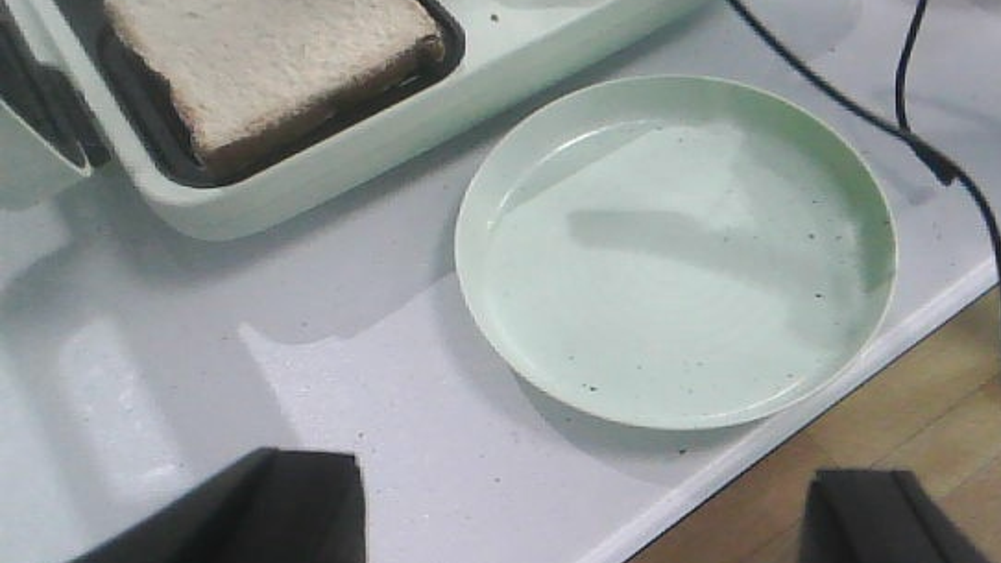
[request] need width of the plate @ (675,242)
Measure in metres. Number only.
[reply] 0.183
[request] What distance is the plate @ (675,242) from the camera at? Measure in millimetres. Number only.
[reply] 399
